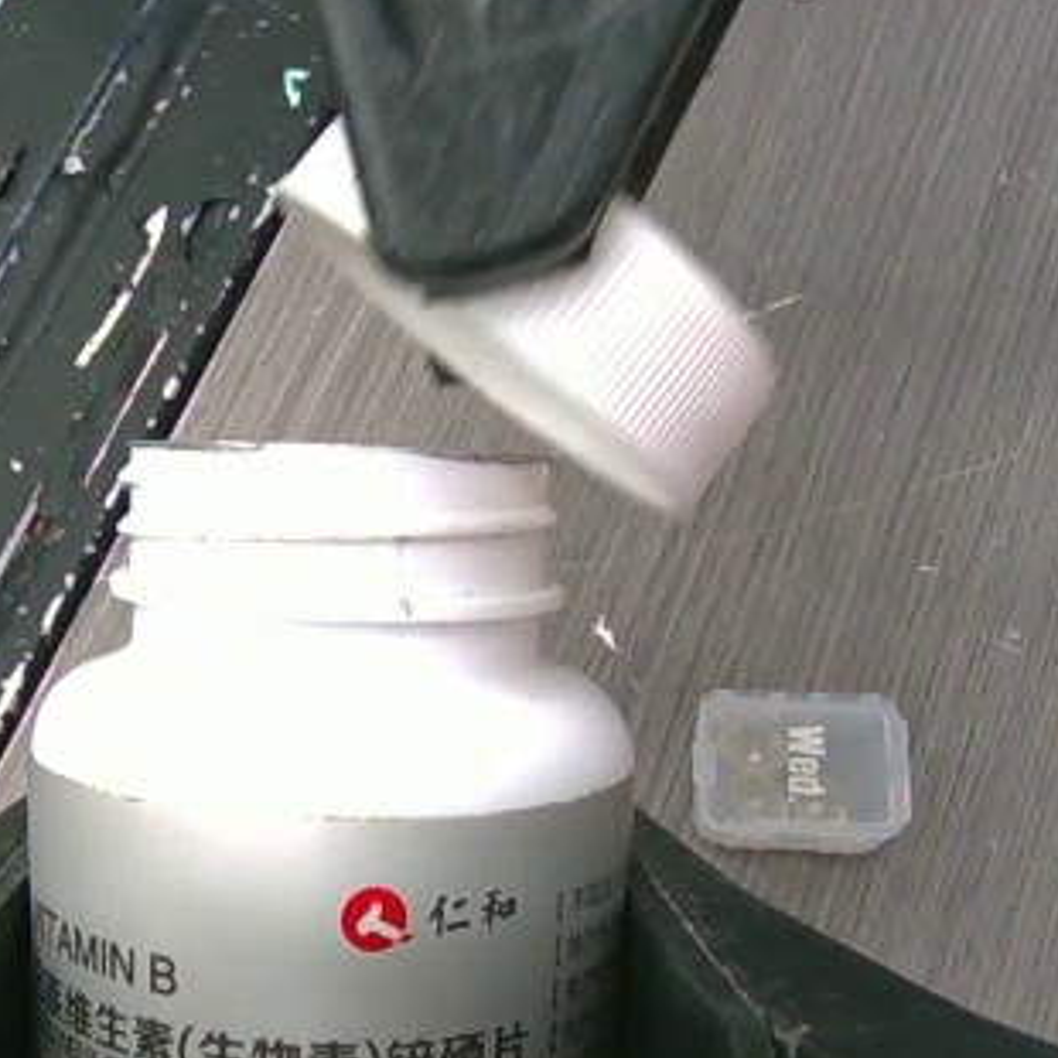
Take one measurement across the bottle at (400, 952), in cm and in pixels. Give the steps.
True span ≈ 4.5 cm
Edges: (35, 952), (612, 952)
Apparent span = 612 - 35 = 577 px
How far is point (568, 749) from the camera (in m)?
0.099
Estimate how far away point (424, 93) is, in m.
0.078
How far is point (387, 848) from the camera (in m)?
0.091
